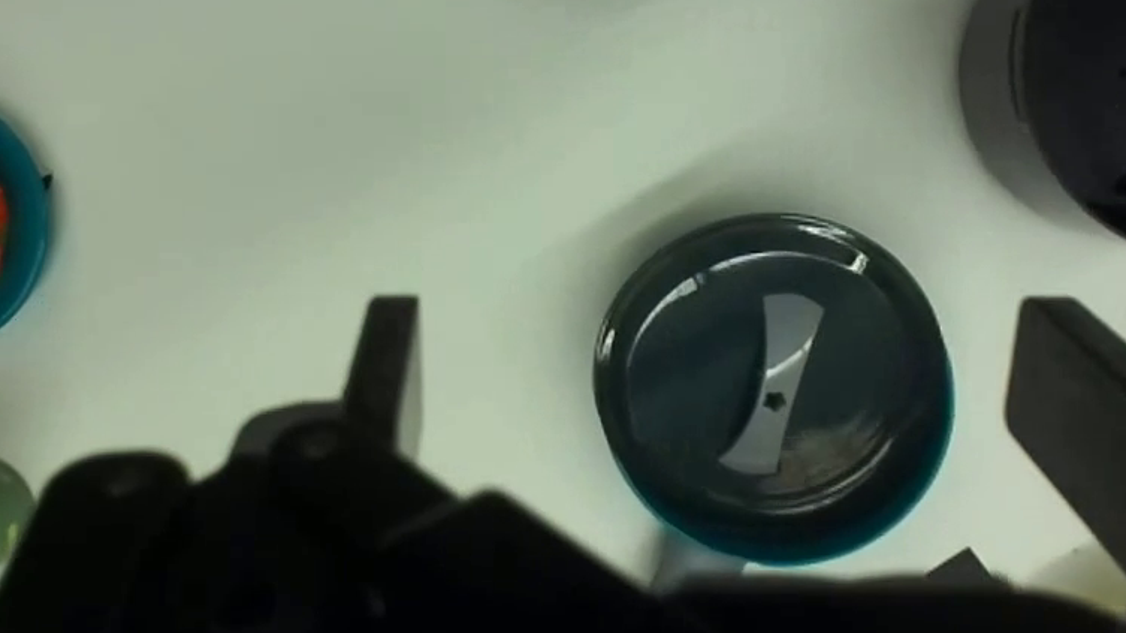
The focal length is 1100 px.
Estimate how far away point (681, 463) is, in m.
0.37
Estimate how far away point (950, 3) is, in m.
0.37
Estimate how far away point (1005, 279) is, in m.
0.38
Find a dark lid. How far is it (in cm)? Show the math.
Location: (769, 356)
Edge pixels: (719, 223), (830, 555)
Apparent size = sqrt((830 - 719)^2 + (555 - 223)^2) = 350 px
Real size: about 11.4 cm
Distance = focal length * real size / apparent size = 1100 * 11.4 / 350 = 35.8 cm
